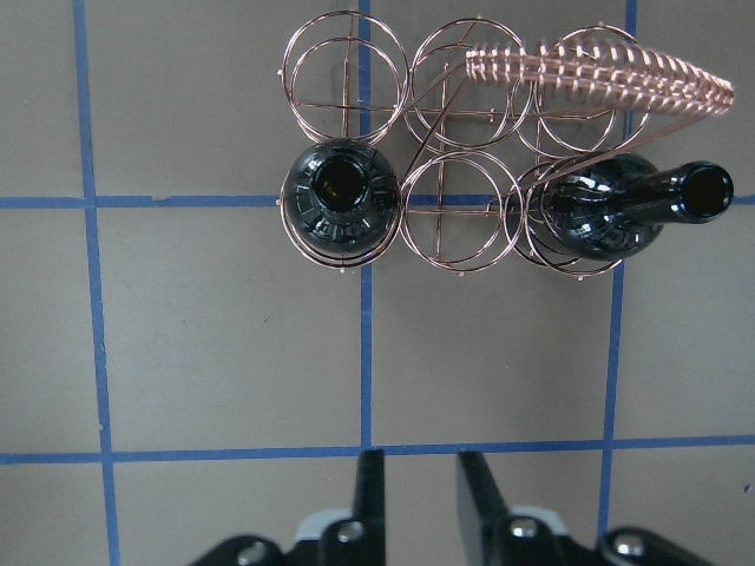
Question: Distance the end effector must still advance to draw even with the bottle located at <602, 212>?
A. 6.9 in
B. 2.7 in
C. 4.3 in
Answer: A

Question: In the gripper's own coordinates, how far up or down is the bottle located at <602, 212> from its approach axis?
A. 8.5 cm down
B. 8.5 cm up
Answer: B

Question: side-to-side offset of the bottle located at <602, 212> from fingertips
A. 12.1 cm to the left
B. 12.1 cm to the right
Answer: B

